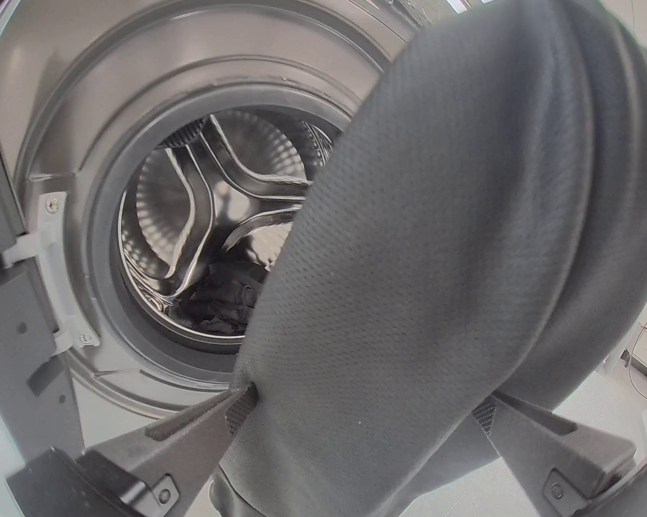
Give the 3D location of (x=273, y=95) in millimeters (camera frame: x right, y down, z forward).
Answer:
(-40, -119, 143)

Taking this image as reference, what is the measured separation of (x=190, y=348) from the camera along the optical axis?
0.237 metres

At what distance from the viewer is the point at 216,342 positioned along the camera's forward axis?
0.894 ft

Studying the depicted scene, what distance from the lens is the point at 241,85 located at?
0.130 m

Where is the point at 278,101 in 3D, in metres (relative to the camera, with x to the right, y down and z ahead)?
(-0.036, -0.116, 0.146)

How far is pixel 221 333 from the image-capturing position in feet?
0.964

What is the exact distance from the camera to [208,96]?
4.84 inches

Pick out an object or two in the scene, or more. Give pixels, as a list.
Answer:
- hanging cloth [440, 272]

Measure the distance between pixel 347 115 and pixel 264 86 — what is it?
0.074m

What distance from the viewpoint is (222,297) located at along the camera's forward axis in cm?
31.9

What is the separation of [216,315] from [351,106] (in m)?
0.312

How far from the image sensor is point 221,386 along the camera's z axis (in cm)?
23.2

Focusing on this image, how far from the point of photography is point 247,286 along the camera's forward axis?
33.9 cm
